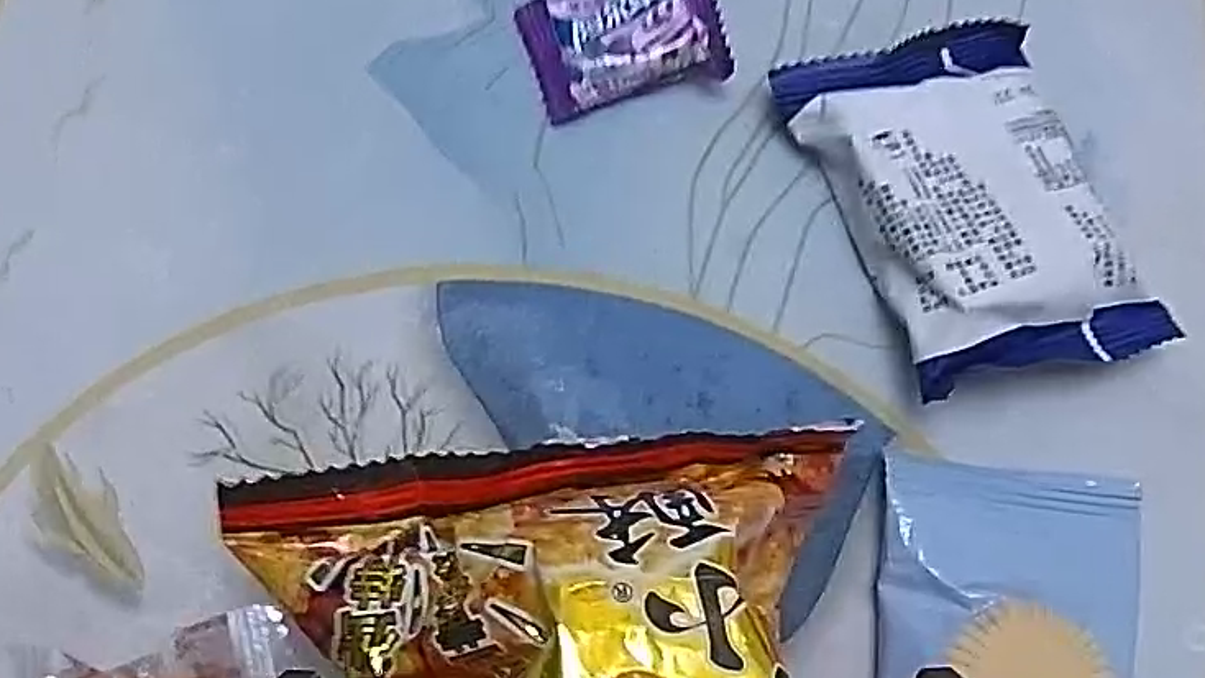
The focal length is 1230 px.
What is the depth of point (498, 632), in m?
0.168
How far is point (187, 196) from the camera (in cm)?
23.5
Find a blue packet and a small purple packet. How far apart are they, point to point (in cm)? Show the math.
Blue packet: pixel (975, 220), depth ≈ 23.7 cm
Small purple packet: pixel (593, 50), depth ≈ 24.8 cm
Difference in the image plane ≈ 8.5 cm
Depth difference = 24.8 − 23.7 = 1.1 cm
Straight-line distance = √(difference in the image plane² + depth difference²) = √(8.5² + 1.1²) = 8.6 cm
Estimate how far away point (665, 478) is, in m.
0.186
